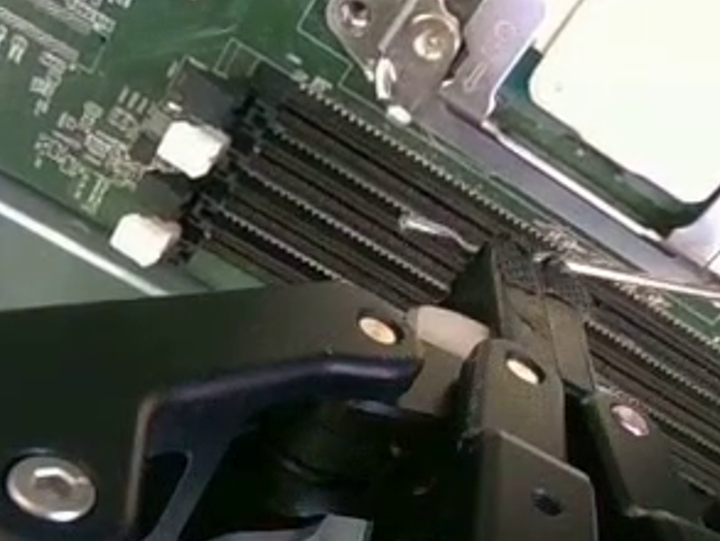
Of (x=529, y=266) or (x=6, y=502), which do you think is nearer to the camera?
(x=6, y=502)

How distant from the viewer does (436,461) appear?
11.1 centimetres

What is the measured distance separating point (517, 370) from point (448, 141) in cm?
6.4

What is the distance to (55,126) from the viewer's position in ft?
0.60

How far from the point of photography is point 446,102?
0.548 feet

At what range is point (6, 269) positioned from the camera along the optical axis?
17.8cm

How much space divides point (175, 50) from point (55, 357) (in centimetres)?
10.0

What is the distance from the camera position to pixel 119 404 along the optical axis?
83 millimetres

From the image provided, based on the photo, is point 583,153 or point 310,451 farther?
point 583,153

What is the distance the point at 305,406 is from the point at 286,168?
0.262ft

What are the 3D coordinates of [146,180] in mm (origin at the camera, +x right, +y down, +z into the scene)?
(-35, -15, 169)

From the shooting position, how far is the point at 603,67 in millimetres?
158

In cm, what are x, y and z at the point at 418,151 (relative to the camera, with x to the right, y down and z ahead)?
(1.1, -2.1, 17.7)

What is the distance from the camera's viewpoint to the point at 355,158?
176 millimetres

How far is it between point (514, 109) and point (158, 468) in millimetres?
99

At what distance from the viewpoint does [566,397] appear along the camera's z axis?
12.4 cm

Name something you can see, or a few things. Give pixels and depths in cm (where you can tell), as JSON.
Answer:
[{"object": "thin silver wire lever", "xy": [632, 279]}, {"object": "pale silver-beige square cpu", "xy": [699, 28], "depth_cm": 15.2}]

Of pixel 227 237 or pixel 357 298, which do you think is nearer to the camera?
pixel 357 298
